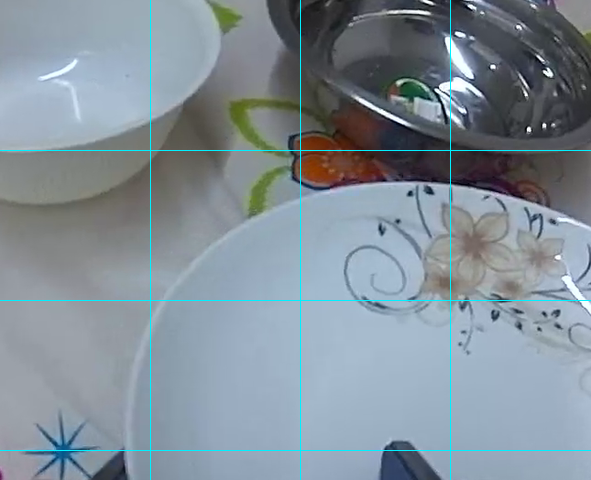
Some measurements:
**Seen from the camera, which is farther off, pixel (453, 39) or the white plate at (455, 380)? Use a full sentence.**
Between pixel (453, 39) and the white plate at (455, 380), the object deeper in the scene is pixel (453, 39).

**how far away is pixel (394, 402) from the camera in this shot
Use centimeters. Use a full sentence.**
The estimated depth of pixel (394, 402) from the camera is 17.5 cm.

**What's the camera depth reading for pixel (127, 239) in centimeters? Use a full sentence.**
The estimated depth of pixel (127, 239) from the camera is 21.9 cm.

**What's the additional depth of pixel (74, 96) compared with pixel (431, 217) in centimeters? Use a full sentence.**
Along the depth axis, pixel (74, 96) lies beyond pixel (431, 217) by 6.5 cm.

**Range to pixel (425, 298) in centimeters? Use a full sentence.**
In this image, the depth of pixel (425, 298) is roughly 18.8 cm.

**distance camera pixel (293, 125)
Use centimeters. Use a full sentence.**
The image puts pixel (293, 125) at a depth of 27.0 cm.

